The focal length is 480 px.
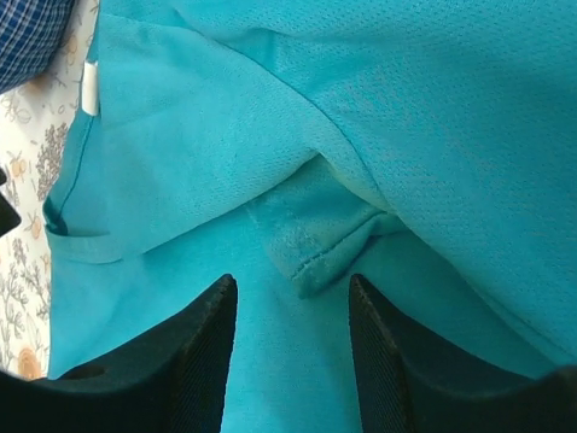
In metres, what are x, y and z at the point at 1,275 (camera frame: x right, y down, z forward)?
(-0.209, 0.043, 0.345)

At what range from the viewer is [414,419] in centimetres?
6.3

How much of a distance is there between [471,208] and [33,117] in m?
0.282

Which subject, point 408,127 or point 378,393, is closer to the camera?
point 378,393

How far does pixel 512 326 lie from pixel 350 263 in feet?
0.161

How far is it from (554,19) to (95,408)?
0.355 ft

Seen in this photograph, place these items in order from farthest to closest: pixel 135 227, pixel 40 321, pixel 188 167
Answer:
pixel 40 321, pixel 135 227, pixel 188 167

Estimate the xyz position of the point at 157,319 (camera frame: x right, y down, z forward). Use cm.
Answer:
(-5.9, 4.6, 21.3)

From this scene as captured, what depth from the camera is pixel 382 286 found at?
0.463 ft

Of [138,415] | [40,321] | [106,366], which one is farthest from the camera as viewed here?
[40,321]

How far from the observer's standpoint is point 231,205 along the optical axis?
15.8 cm

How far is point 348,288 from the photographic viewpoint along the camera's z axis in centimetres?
14.9

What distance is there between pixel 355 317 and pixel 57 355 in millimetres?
230

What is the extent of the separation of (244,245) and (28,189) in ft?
0.664

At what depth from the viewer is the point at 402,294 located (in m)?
0.137

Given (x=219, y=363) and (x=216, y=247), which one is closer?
(x=219, y=363)

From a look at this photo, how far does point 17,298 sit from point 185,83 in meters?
0.243

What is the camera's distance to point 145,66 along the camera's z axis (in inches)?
7.36

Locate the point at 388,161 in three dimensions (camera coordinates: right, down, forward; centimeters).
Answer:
(2.5, -1.4, 12.0)

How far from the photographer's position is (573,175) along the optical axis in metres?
0.103

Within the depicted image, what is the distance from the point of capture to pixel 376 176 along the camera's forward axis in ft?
0.396

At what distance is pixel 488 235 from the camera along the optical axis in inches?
4.39

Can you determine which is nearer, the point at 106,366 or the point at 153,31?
the point at 106,366
